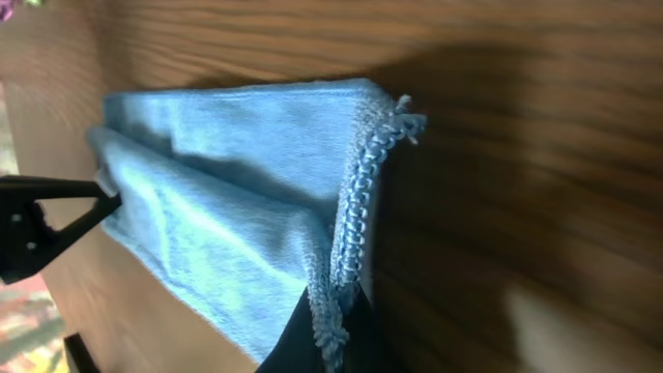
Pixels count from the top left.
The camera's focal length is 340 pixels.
Query: Tell me the distance from the viewpoint to the surface at x=211, y=228.
a) 573 millimeters b) 163 millimeters c) 306 millimeters
Result: b
Query: Tell me the distance between the surface at x=641, y=289 and the surface at x=271, y=177.
a) 116 millimeters b) 182 millimeters
Result: a
Query: Depth reading at the surface at x=584, y=49?
a) 37 millimeters b) 20 millimeters c) 69 millimeters
Result: c
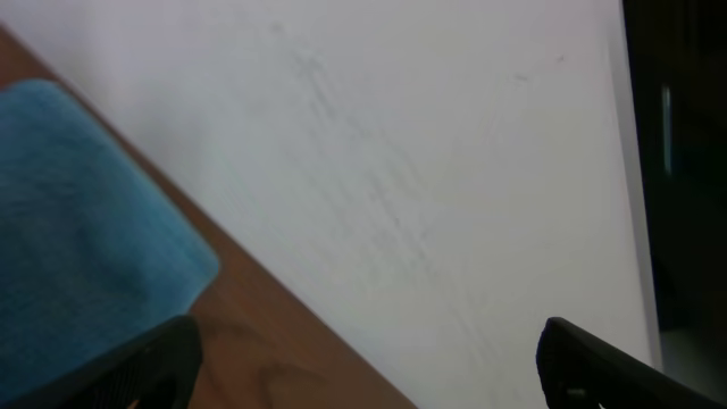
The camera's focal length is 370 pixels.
Query: Tell me the distance from the viewpoint to the surface at x=395, y=90.
a) 148 millimeters b) 619 millimeters c) 302 millimeters
Result: c
Query: Tell me the distance between the surface at x=632, y=61 and the surface at x=395, y=90.
a) 352 millimeters b) 188 millimeters
Result: b
Query: Depth reading at the surface at x=452, y=169?
a) 346 millimeters b) 75 millimeters c) 161 millimeters
Result: a
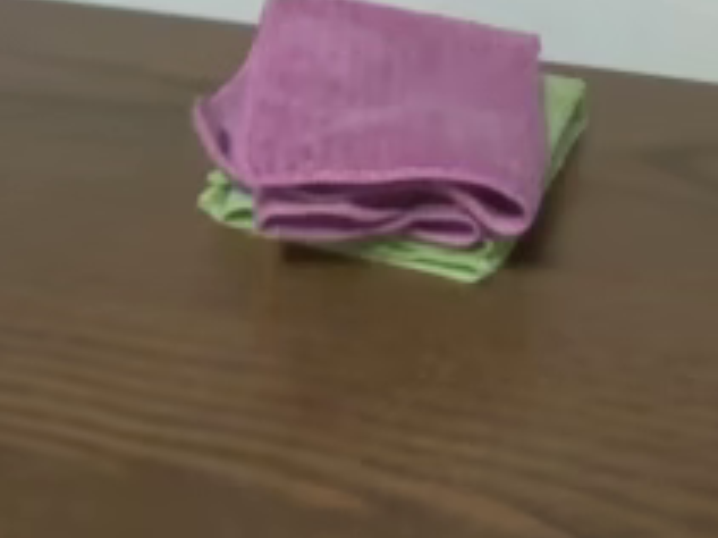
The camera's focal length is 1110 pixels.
Query: Tell me the distance from the viewpoint to the surface at x=62, y=18.
a) 1326 millimeters b) 690 millimeters
Result: b
Query: Tell me the distance between the surface at x=11, y=321 and the surface at x=212, y=468.
a) 249 millimeters b) 113 millimeters
Result: b
Query: Depth reading at the surface at x=11, y=321?
a) 778 millimeters b) 236 millimeters c) 429 millimeters
Result: c
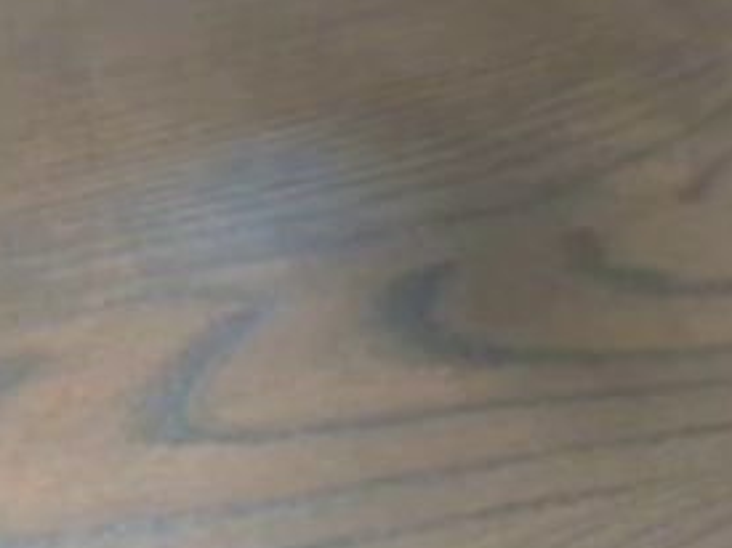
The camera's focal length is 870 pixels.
Query: Tell me the distance from the viewpoint to the surface at x=137, y=38.
a) 1131 millimeters b) 2004 millimeters c) 639 millimeters d) 361 millimeters
Result: d
Query: Tell me the distance between the surface at x=557, y=456 and the surface at x=270, y=19.
a) 211 millimeters b) 99 millimeters
Result: a
Query: Depth reading at the surface at x=549, y=123?
a) 1361 millimeters b) 693 millimeters c) 353 millimeters
Result: c
